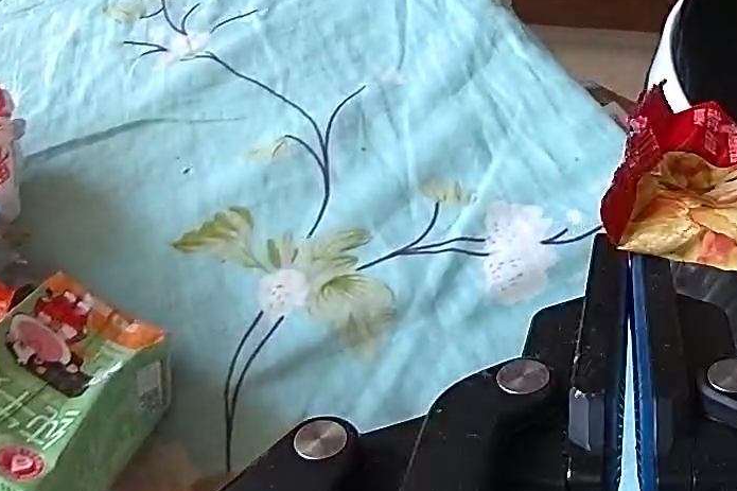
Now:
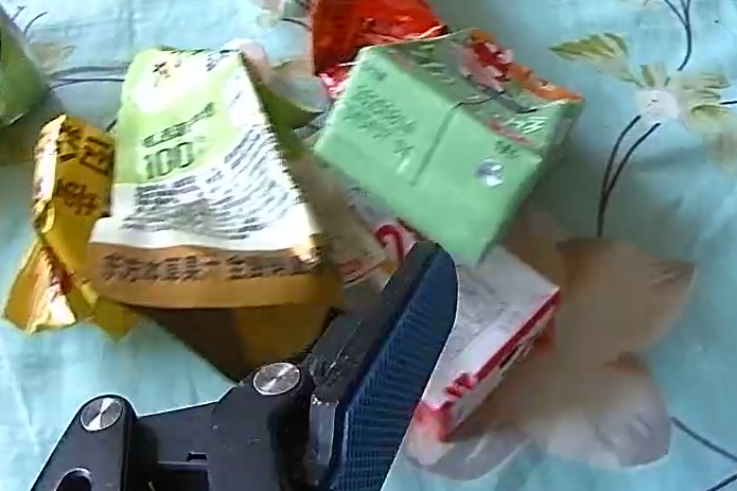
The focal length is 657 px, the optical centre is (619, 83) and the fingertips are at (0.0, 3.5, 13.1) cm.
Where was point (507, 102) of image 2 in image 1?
[68, 379]
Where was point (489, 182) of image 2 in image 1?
out of view
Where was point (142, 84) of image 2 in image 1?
out of view
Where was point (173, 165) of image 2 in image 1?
out of view
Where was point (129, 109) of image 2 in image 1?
out of view
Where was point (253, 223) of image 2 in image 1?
out of view
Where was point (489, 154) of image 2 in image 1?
out of view
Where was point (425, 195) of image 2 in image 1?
out of view
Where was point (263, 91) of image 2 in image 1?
out of view
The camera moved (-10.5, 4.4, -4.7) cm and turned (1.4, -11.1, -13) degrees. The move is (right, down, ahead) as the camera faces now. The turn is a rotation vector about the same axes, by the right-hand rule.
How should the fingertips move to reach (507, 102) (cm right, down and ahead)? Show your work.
Same point in image 1: (68, 379)
Lens distortion: too large to triangulate
Estimated depth ≈ 17.8 cm
Right of the camera = (x − centre x) × depth / focal length = (507 − 619) × 17.8 / 657 = -3.0 cm
Down from the camera = (y − centre y) × depth / focal length = (102 − 83) × 17.8 / 657 = 0.5 cm
Offset = (right, down, depth) − fingertips = (-3.0, 0.5, 17.8) − (0.0, 3.5, 13.1) = (-3.0, -3.0, 4.7) cm
Is that point where the fingertips would close? no
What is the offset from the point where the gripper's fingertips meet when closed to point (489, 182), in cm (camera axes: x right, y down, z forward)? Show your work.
Same point in image 1: out of view, so can't triangulate
Estimated depth ≈ 13.9 cm
Right of the camera = (x − centre x) × depth / focal length = (489 − 619) × 13.9 / 657 = -2.8 cm
Down from the camera = (y − centre y) × depth / focal length = (182 − 83) × 13.9 / 657 = 2.1 cm
Offset = (right, down, depth) − fingertips = (-2.8, 2.1, 13.9) − (0.0, 3.5, 13.1) = (-2.8, -1.4, 0.8) cm
Is that point where the fingertips would close? maybe
